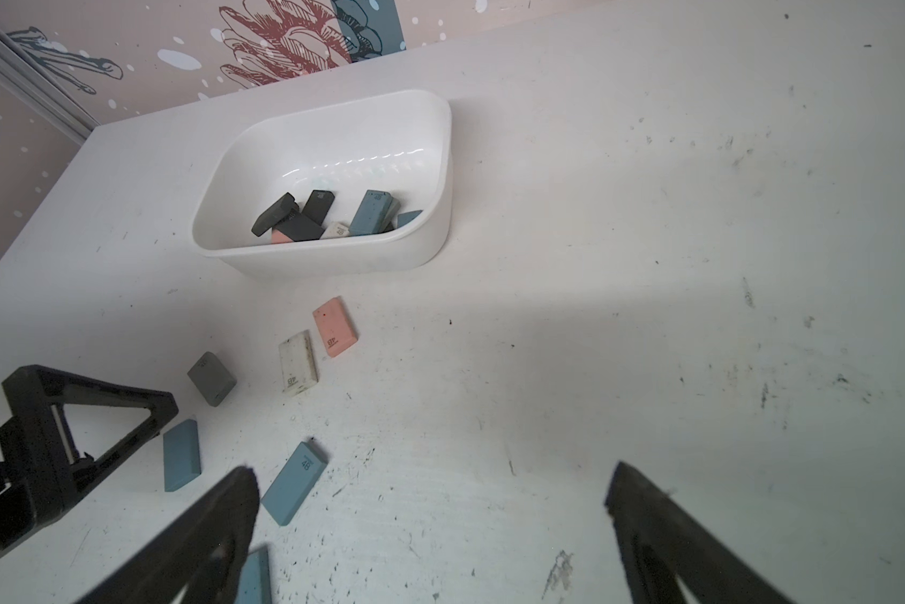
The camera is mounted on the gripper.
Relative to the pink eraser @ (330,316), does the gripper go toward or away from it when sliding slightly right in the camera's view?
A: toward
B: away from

B: away from

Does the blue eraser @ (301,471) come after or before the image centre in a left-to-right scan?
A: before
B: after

A: before

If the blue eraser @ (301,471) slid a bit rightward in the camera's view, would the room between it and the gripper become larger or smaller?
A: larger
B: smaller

B: smaller

